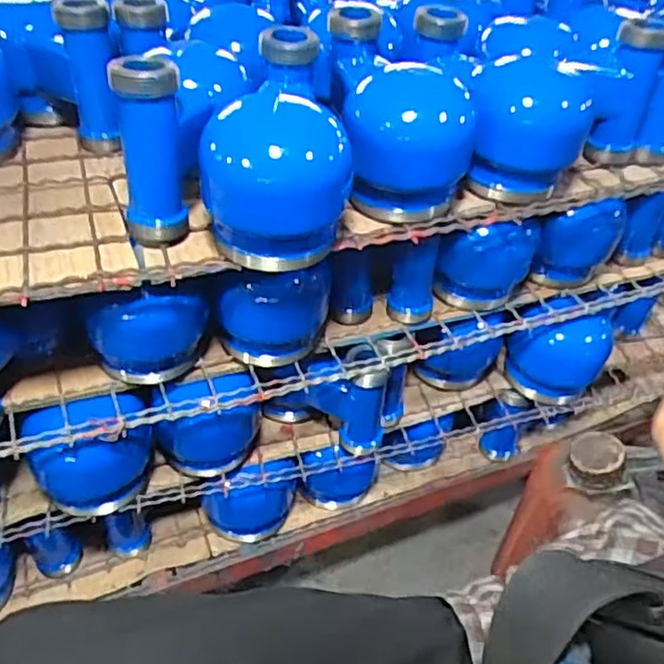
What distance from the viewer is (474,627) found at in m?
0.332

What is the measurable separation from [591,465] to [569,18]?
1.334ft

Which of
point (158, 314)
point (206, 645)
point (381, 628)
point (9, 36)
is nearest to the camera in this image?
point (206, 645)

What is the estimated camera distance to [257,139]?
39.4 centimetres

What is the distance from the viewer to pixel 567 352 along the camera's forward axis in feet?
2.062

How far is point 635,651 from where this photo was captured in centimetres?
21.4

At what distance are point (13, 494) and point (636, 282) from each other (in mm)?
628

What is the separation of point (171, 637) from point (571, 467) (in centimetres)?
40.1

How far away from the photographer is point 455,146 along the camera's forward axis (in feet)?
1.486

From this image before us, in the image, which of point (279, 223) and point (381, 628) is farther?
point (279, 223)

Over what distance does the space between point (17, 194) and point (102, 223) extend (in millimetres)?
73

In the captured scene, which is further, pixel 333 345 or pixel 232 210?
pixel 333 345

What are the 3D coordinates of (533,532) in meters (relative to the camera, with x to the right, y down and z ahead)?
(0.192, 0.191, 0.611)

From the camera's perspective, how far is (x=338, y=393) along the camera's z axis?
0.574 m

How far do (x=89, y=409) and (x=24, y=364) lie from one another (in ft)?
0.196

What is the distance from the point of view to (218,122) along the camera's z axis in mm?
411

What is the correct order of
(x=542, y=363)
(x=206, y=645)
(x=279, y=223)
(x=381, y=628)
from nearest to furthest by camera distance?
(x=206, y=645)
(x=381, y=628)
(x=279, y=223)
(x=542, y=363)

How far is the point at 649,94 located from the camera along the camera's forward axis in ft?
1.770

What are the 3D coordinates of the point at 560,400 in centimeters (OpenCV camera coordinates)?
(23.2, 7.0, 65.3)

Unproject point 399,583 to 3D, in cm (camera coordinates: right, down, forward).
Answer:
(8.0, 30.0, 76.9)

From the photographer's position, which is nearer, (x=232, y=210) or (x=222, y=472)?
(x=232, y=210)

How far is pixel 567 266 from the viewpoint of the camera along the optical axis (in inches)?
23.80

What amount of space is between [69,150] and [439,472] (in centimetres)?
49.9
